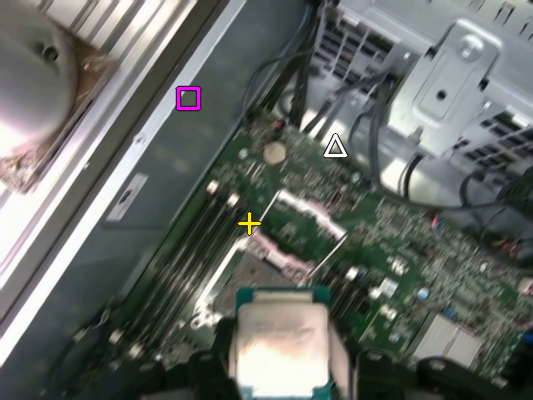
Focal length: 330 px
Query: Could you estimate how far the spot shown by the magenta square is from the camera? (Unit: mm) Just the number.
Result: 155
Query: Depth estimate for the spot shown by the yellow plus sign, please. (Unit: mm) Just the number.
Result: 290
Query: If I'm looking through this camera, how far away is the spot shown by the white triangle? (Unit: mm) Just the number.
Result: 307
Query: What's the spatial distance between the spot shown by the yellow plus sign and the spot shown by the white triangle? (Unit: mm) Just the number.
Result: 108
